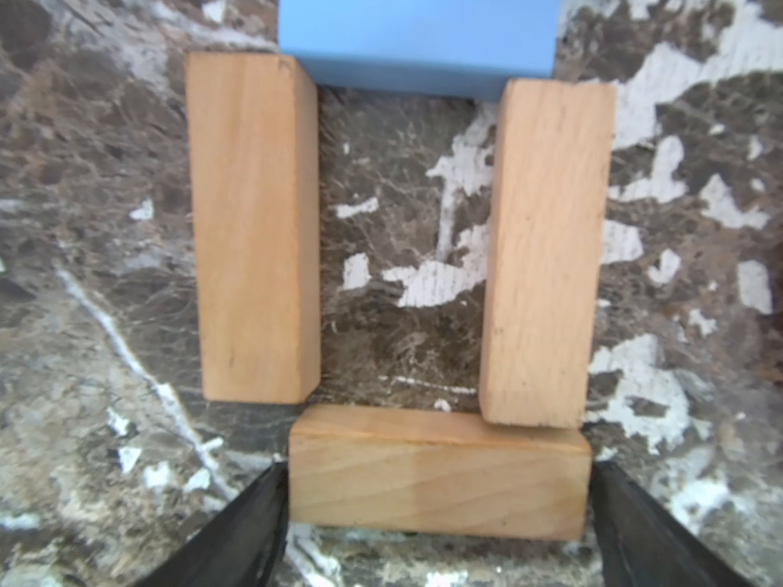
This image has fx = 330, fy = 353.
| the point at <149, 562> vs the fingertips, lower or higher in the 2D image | Lower. |
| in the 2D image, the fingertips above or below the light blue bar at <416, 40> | Below. |
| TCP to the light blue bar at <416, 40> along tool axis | 2.4 centimetres. |
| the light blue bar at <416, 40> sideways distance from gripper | Left by 0.6 centimetres. |
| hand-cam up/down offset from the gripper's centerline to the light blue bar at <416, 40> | Up by 10.2 centimetres. |
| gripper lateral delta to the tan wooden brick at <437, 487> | Left by 0.1 centimetres. |
